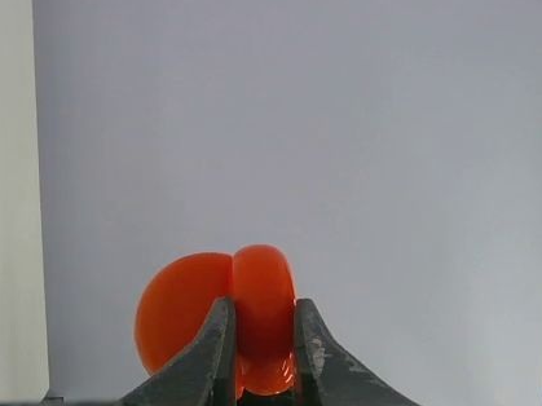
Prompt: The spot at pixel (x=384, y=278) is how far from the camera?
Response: 35.4 inches.

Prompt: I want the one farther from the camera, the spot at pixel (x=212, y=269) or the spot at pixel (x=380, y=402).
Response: The spot at pixel (x=212, y=269).

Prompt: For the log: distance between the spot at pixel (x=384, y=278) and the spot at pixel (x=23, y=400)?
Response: 23.6 inches.

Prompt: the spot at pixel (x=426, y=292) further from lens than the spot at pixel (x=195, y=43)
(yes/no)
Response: Yes.

